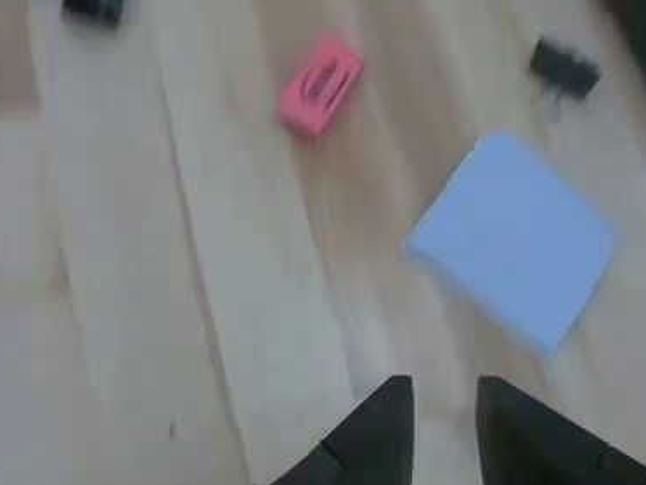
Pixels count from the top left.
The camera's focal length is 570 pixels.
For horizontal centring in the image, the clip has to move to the left.
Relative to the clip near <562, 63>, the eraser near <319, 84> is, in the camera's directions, 11.2 cm left, 2.3 cm down and 3.5 cm back.
